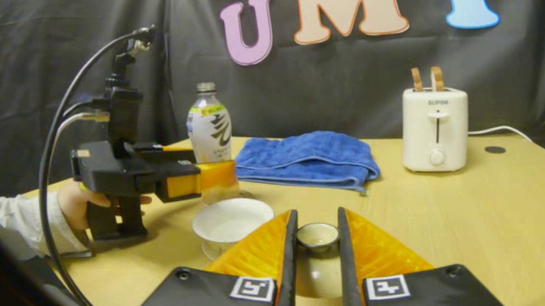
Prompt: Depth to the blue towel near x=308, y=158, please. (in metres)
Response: 0.443

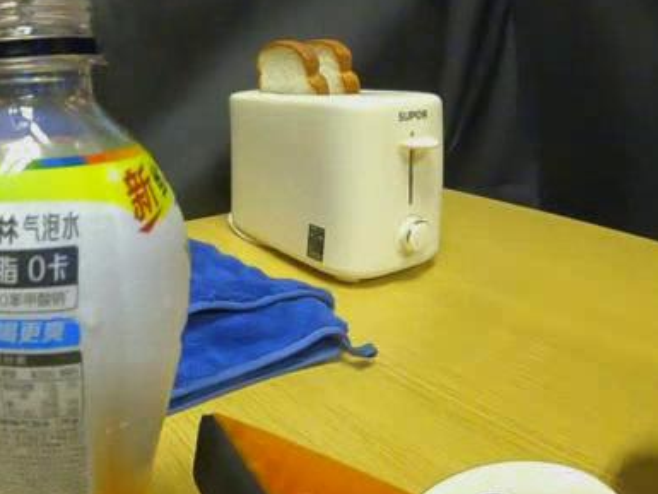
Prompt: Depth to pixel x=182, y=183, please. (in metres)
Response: 0.598

